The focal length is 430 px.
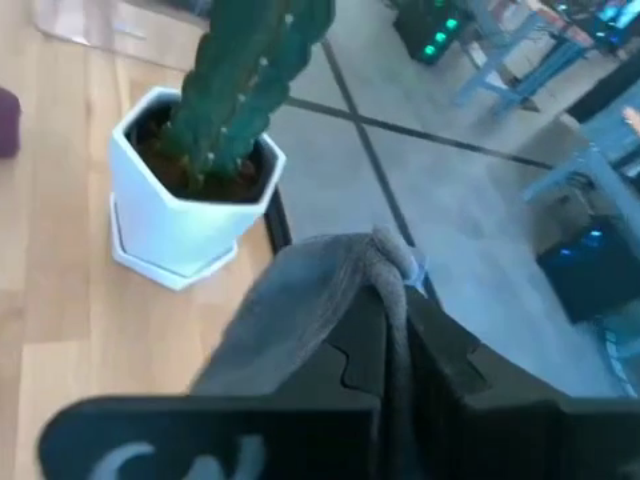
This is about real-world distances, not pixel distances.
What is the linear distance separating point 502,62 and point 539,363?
206.3 centimetres

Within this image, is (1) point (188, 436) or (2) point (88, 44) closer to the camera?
(1) point (188, 436)

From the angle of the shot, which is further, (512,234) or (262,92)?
(512,234)

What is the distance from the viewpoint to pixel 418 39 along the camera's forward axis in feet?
10.308

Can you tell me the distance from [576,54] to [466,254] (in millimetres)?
1924

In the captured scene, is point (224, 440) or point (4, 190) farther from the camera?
point (4, 190)

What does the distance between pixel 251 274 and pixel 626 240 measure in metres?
2.368

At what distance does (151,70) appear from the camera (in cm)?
58.0

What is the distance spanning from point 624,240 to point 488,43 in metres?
1.640

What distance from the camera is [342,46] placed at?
2681 millimetres

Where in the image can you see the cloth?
[311,314]

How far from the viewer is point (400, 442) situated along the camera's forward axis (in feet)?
0.258

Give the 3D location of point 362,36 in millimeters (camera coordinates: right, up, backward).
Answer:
(286, 1375, -2909)

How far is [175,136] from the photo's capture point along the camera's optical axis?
347 mm

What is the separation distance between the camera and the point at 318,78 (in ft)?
7.712

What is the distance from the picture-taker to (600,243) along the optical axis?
2.246 m

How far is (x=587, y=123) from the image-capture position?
12.819 feet

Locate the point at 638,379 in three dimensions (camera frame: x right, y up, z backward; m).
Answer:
(1.800, -0.789, -2.349)
